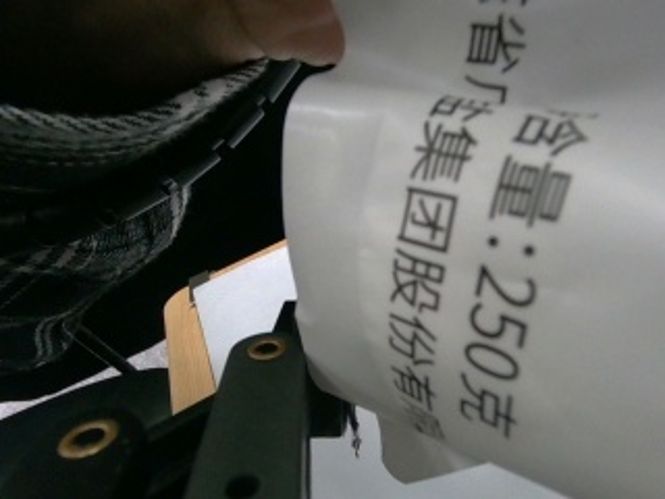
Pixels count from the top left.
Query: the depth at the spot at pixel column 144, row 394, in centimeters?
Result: 36.5 centimeters
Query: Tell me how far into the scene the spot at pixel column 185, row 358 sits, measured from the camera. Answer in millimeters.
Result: 345 millimeters
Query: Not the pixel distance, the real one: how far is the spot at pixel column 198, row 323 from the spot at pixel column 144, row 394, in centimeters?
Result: 6.7 centimeters
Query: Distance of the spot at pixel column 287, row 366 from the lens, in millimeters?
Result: 89 millimeters
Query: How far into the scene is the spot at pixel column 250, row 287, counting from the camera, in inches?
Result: 14.9 inches
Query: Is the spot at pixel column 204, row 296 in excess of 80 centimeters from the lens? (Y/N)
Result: N
